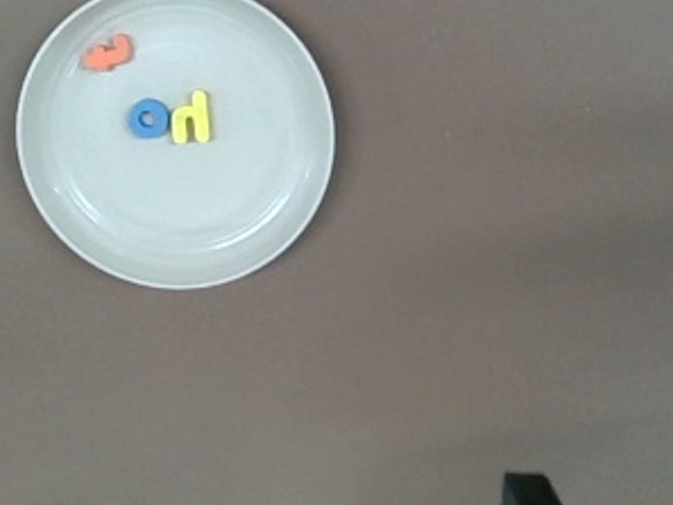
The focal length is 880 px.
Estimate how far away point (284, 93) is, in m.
0.56
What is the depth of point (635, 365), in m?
0.62
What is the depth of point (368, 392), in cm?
62.3
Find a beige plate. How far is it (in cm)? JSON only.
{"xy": [180, 229], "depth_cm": 58.5}
